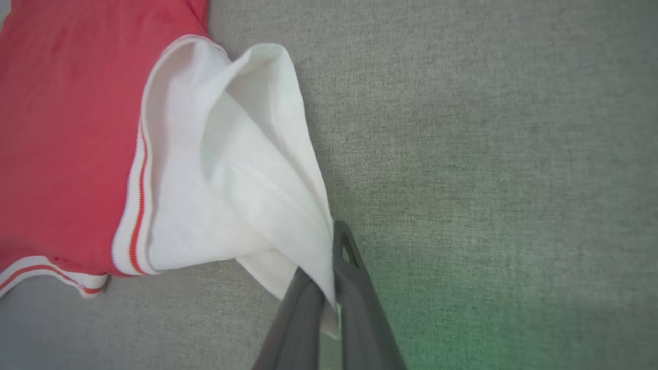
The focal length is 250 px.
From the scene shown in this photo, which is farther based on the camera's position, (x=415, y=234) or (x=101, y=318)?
(x=101, y=318)

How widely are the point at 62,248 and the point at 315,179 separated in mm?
157

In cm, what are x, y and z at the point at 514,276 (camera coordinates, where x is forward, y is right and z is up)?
(9.1, 6.8, -3.3)

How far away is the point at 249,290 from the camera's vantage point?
4.84 inches

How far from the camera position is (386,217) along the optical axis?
0.11m

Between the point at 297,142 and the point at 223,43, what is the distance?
89 millimetres

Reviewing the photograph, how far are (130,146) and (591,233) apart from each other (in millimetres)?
218

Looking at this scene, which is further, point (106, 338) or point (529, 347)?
point (106, 338)

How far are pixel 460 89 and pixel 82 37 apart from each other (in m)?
0.26

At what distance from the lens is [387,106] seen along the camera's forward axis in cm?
11.5

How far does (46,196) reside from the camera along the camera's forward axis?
0.514 ft

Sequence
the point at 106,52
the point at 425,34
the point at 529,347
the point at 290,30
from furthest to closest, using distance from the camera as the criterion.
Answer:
1. the point at 106,52
2. the point at 290,30
3. the point at 425,34
4. the point at 529,347

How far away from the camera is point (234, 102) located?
0.11m

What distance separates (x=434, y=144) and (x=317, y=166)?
0.05 metres

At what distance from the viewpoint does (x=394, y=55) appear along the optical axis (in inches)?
4.73

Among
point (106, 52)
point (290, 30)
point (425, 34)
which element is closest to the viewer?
point (425, 34)

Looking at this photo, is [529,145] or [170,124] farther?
[170,124]

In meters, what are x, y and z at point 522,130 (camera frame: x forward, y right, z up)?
(0.100, 0.077, 0.021)

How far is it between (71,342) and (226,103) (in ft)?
0.58

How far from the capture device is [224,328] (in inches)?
4.71

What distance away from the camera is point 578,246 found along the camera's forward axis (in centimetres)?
8.9

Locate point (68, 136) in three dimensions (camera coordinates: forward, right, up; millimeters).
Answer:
(163, -174, 32)

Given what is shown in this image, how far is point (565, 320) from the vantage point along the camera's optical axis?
86 millimetres
